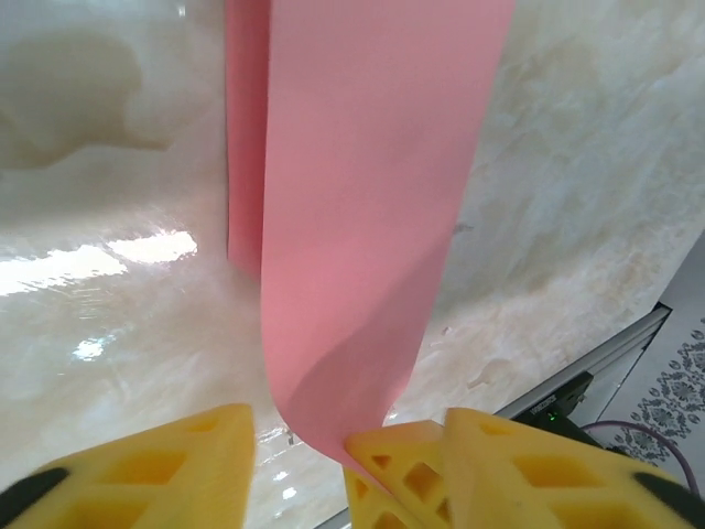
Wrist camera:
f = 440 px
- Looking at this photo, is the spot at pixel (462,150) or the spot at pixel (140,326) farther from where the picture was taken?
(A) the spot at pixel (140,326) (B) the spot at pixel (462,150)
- (B) the spot at pixel (462,150)
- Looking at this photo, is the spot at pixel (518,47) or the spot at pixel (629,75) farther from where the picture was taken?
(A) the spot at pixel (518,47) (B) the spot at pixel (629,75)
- (B) the spot at pixel (629,75)
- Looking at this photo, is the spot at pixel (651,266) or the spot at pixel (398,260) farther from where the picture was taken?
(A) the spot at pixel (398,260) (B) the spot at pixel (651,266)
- (B) the spot at pixel (651,266)
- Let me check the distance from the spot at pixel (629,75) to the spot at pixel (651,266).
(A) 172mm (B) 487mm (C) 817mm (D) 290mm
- (D) 290mm
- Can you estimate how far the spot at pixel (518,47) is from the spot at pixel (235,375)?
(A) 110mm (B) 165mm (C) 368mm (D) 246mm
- (B) 165mm
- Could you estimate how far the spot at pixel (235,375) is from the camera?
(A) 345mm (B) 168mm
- (B) 168mm
